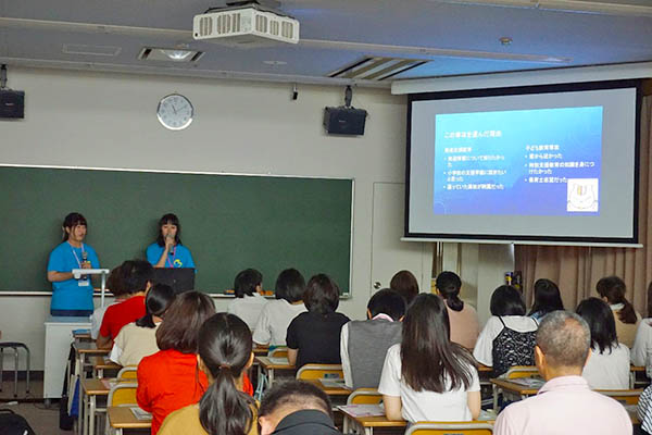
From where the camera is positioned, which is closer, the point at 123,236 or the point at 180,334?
the point at 180,334

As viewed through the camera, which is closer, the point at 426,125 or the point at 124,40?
the point at 124,40

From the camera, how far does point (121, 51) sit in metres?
7.91

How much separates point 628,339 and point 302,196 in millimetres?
4016

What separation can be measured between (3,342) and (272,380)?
405 cm

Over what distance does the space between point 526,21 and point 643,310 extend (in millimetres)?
3059

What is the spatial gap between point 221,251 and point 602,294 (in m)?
4.12

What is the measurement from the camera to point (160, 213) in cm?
908

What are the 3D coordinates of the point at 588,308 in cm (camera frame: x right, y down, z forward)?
(146, 50, 496)

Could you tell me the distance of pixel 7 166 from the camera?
868 centimetres

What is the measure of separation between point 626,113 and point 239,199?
12.8 feet

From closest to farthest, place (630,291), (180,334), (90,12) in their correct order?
1. (180,334)
2. (90,12)
3. (630,291)

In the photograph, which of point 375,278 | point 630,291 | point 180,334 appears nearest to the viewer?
point 180,334

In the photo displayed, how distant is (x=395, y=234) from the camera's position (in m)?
9.73

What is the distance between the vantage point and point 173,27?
6.88 meters

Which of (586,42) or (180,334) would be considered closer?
(180,334)

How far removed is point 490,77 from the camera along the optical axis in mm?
8586

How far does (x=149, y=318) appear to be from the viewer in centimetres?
490

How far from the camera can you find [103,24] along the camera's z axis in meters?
6.81

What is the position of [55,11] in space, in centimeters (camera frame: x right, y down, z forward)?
(-194, -148, 643)

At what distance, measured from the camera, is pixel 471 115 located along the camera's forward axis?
8.77 metres

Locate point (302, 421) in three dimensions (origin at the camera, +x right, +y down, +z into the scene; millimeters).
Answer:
(-51, 445, 1951)

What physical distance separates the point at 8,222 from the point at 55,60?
165 cm
